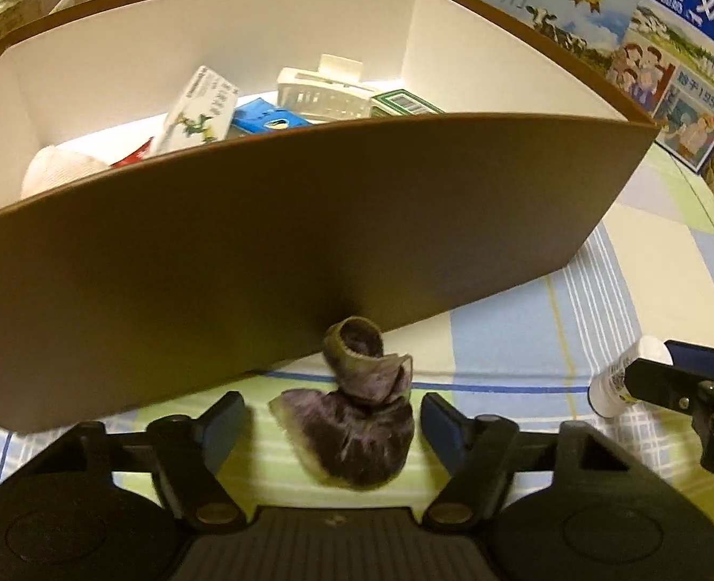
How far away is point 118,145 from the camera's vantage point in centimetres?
24.1

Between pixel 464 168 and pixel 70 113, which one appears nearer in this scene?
pixel 464 168

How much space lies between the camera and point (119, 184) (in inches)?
2.64

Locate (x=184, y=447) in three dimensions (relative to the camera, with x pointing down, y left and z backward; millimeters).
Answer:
(36, 40, -81)

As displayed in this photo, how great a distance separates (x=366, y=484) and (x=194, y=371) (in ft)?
0.253

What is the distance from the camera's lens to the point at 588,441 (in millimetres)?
79

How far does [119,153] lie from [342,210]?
22.4 centimetres

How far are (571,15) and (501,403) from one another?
0.376 m

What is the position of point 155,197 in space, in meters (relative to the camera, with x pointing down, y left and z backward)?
(-0.020, 0.042, -0.074)

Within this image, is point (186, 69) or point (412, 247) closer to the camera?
point (412, 247)

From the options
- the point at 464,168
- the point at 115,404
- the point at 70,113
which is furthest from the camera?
the point at 70,113

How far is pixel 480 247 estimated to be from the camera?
155 mm

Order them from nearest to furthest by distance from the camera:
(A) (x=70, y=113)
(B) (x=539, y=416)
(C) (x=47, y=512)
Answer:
(C) (x=47, y=512)
(B) (x=539, y=416)
(A) (x=70, y=113)

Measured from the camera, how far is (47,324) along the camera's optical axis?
85 mm

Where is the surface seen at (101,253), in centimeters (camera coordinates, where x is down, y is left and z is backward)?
(-0.9, 5.8, -7.8)

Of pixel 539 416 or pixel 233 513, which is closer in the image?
pixel 233 513

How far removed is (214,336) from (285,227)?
0.051m

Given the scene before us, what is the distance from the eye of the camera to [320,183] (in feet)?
0.303

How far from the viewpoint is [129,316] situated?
0.326 feet

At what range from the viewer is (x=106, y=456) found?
0.072 meters

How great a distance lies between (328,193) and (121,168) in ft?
0.163

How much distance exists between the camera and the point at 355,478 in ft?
0.423

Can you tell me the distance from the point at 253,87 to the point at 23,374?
26.9 centimetres
